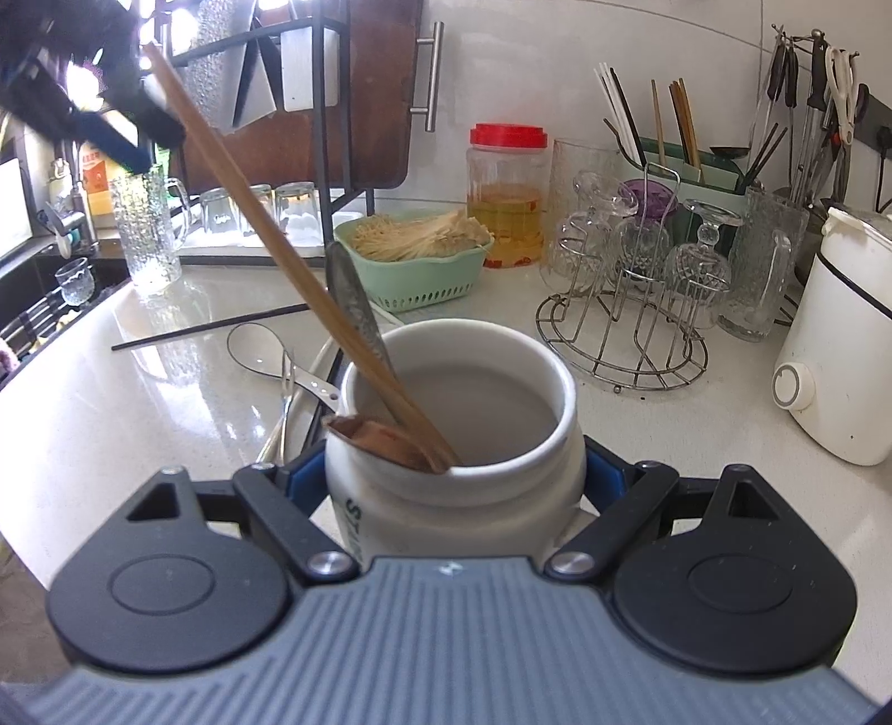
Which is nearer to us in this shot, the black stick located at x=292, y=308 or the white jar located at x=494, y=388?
white jar
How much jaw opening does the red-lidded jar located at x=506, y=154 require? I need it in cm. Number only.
9.2
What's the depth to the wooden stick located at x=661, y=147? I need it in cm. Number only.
39.9
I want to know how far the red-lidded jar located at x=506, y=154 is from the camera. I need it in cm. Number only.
42.2
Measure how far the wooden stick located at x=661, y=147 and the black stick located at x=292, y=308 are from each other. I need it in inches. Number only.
17.6
